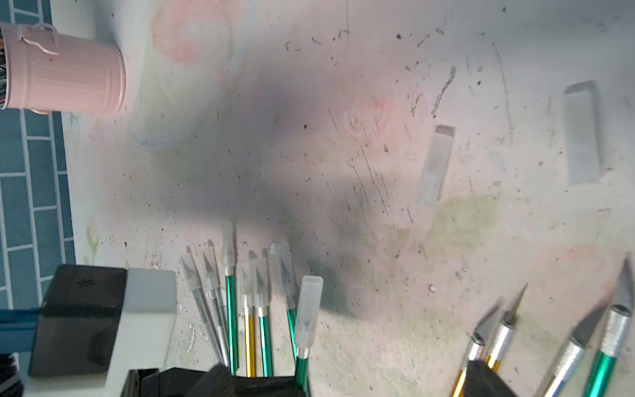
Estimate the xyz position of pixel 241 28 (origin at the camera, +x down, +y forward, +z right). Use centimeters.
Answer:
(-14.3, 30.8, -6.7)

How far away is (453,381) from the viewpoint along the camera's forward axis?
215 millimetres

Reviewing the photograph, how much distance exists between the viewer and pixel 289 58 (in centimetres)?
27.4

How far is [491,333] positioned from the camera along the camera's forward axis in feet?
0.632

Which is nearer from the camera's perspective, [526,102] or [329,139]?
[526,102]

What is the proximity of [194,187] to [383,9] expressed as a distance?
265 millimetres

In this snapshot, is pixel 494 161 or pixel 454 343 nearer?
pixel 494 161

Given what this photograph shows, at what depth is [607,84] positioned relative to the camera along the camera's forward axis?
0.486 feet

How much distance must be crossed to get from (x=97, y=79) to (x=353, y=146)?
380mm

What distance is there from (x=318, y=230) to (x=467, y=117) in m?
0.136

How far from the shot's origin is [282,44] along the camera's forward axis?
277 millimetres

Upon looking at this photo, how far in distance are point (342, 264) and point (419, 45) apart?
151 millimetres

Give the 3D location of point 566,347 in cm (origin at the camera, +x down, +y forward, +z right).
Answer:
(7.0, 17.0, 12.6)

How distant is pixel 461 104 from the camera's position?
7.55 inches

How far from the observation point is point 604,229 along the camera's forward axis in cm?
15.6

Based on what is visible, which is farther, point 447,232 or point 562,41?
point 447,232

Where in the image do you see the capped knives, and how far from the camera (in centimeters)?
(230, 314), 35.2 centimeters

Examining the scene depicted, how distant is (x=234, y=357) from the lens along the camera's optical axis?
14.08 inches
